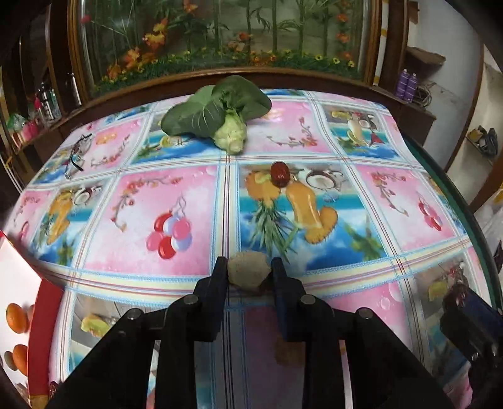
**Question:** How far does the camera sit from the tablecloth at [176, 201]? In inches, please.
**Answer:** 6.5 in

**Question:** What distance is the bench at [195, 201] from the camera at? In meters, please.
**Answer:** 0.165 m

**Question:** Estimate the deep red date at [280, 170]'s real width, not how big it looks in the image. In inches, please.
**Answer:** 0.8 in

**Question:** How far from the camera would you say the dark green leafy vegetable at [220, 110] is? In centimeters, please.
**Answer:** 18.7 cm

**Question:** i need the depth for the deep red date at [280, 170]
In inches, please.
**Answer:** 6.8 in

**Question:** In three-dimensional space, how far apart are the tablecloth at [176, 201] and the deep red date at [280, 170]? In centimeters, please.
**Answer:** 9.8 cm

